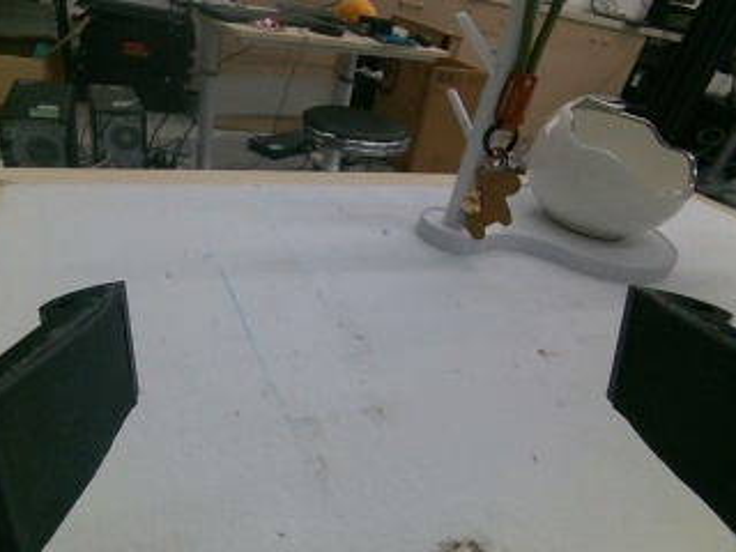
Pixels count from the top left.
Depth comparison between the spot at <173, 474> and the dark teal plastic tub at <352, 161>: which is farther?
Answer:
No dark teal plastic tub in view.
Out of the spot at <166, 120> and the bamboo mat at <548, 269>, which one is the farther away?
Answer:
Not in frame.
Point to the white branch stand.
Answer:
<479, 127>
